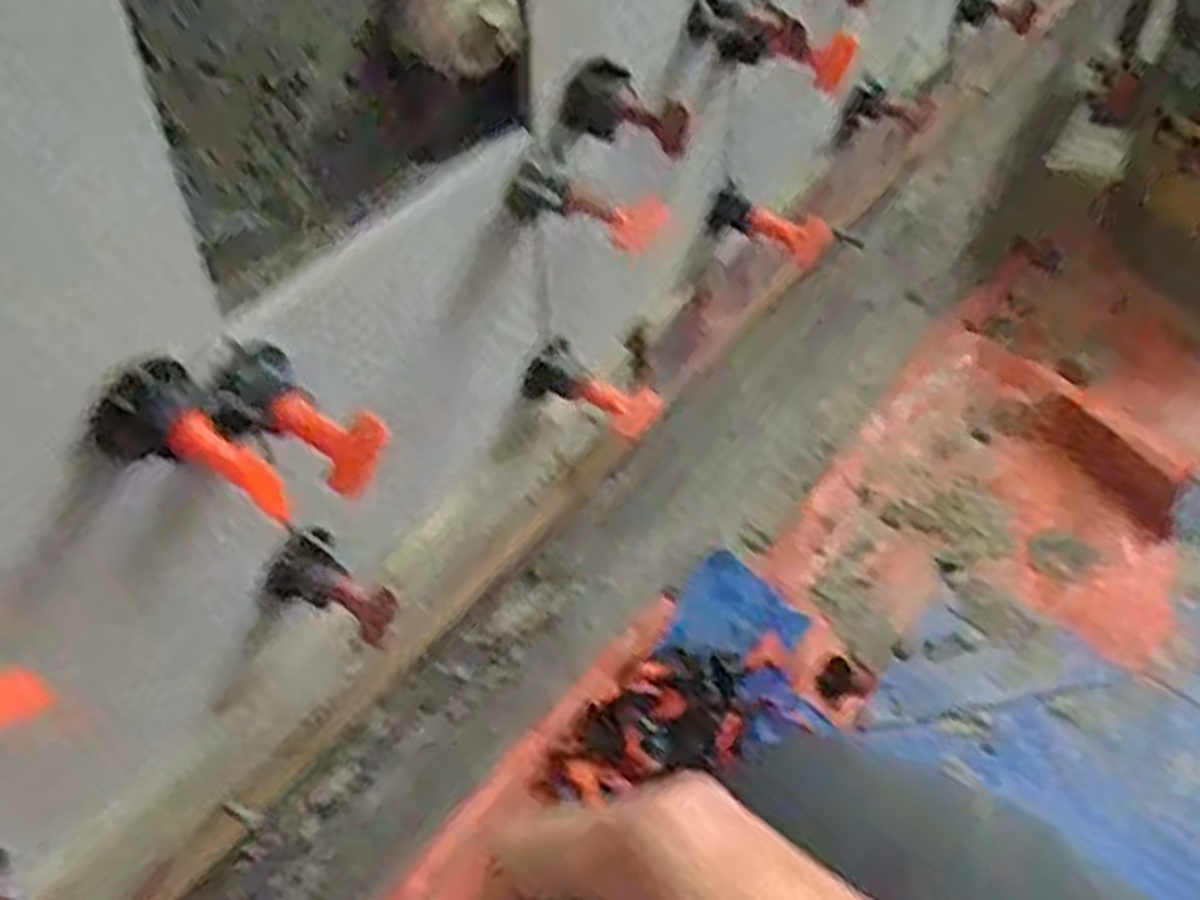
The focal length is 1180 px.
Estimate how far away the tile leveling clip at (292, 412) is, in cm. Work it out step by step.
Endpoints: (219, 370), (379, 460)
True size ≈ 5.8 cm
Apparent size = √((379 - 219)² + (460 - 370)²) = 184 px
Distance from the camera = focal length × true size / apparent size = 1180 × 5.8 / 184 = 37.2 cm
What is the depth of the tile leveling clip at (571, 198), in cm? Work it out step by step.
Endpoints: (511, 179), (657, 234)
True size ≈ 6.0 cm
Apparent size = √((657 - 511)² + (234 - 179)²) = 156 px
Distance from the camera = focal length × true size / apparent size = 1180 × 6.0 / 156 = 45.4 cm
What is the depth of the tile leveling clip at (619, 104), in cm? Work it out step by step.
Endpoints: (564, 88), (690, 124)
True size ≈ 5.1 cm
Apparent size = √((690 - 564)² + (124 - 88)²) = 131 px
Distance from the camera = focal length × true size / apparent size = 1180 × 5.1 / 131 = 45.9 cm
